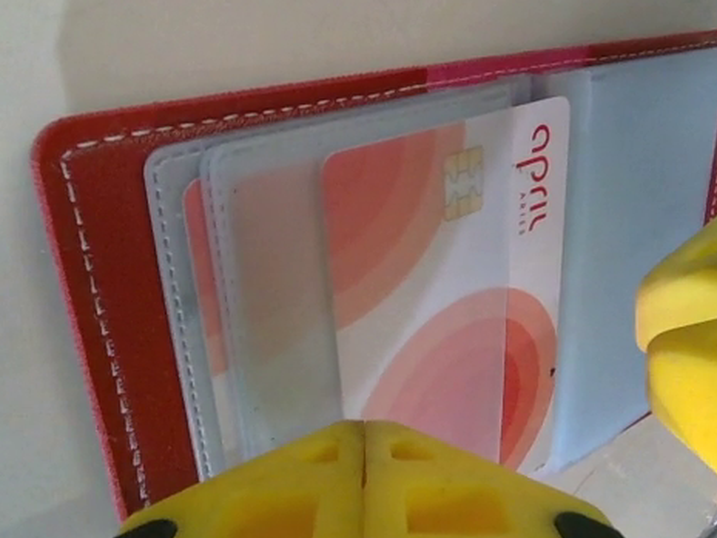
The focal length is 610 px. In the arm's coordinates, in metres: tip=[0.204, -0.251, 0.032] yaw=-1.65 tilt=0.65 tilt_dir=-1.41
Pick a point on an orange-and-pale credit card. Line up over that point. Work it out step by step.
Orange-and-pale credit card: pixel (444, 216)
Where the gripper would land: (310, 404)
Error right in the image ≈ 0.021 m
Error up in the image ≈ 0.033 m
Image right, in the arm's axes = (cos(yaw), sin(yaw)) = (cos(-1.65), sin(-1.65)) = (-0.079, -0.997)
Image up, in the arm's axes = (-sin(yaw), cos(yaw)) = (0.997, -0.079)
Move = error right × image right + error up × image up = 0.021 × (-0.079, -0.997) + 0.033 × (0.997, -0.079) = (0.031, -0.024) m
Goal = tip + move = (0.204, -0.251) + (0.031, -0.024) = (0.235, -0.275) m
Distance to move = √(0.031² + (-0.024)²) = 0.039 m
Already lined up (within 0.02 m)? 0.039 ≥ 0.02, so no
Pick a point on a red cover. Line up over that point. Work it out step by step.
Red cover: pixel (88, 158)
Where the gripper would land: (310, 404)
Error right in the image ≈ -0.031 m
Error up in the image ≈ 0.049 m
Image right, in the arm's axes = (cos(yaw), sin(yaw)) = (cos(-1.65), sin(-1.65)) = (-0.079, -0.997)
Image up, in the arm's axes = (-sin(yaw), cos(yaw)) = (0.997, -0.079)
Move = error right × image right + error up × image up = -0.031 × (-0.079, -0.997) + 0.049 × (0.997, -0.079) = (0.051, 0.027) m
Goal = tip + move = (0.204, -0.251) + (0.051, 0.027) = (0.255, -0.224) m
Distance to move = √(0.051² + 0.027²) = 0.058 m
Already lined up (within 0.02 m)? 0.058 ≥ 0.02, so no
